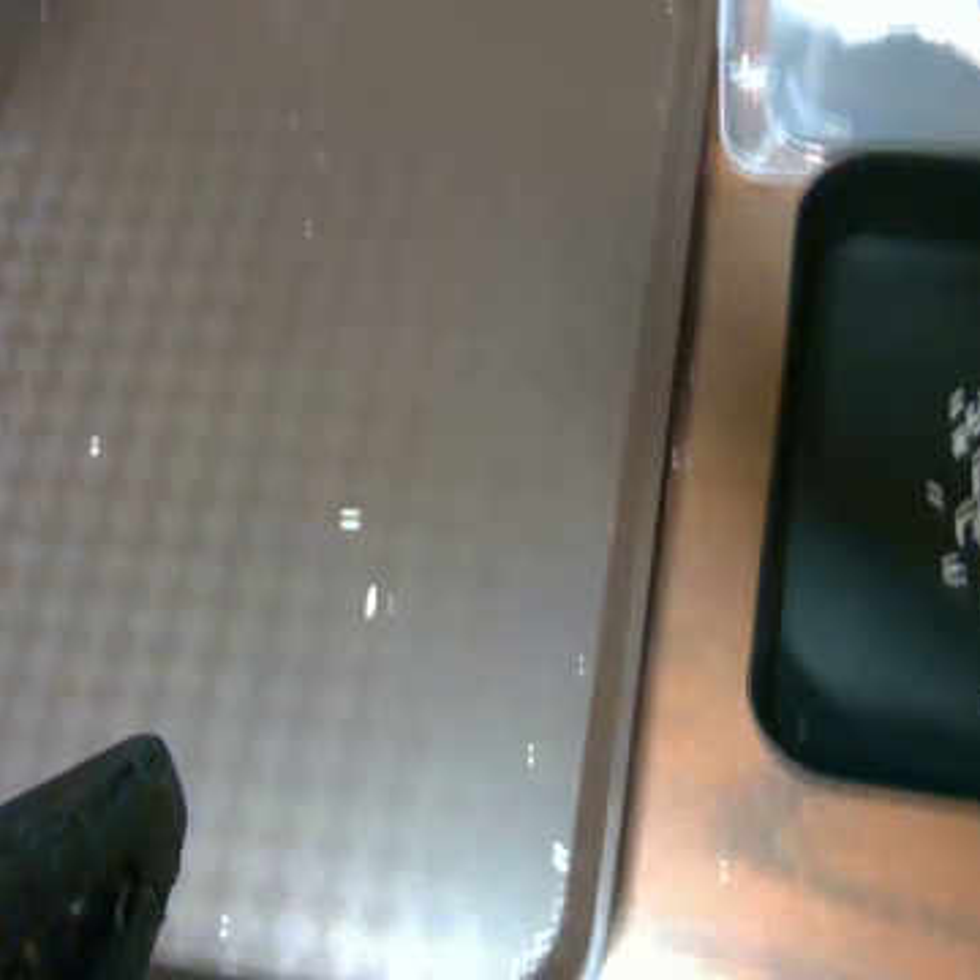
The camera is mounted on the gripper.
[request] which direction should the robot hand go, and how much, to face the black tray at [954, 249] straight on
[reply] Jog 11.8 centimeters right and 2.1 centimeters up.
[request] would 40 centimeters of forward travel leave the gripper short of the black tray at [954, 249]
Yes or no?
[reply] No.
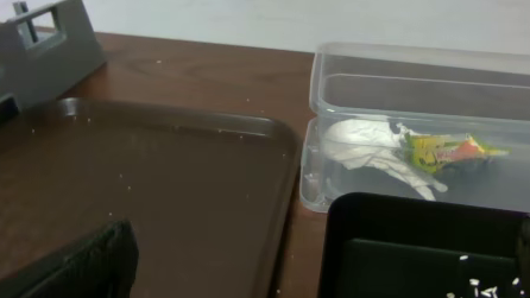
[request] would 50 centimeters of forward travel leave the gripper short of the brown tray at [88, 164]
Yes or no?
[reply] No.
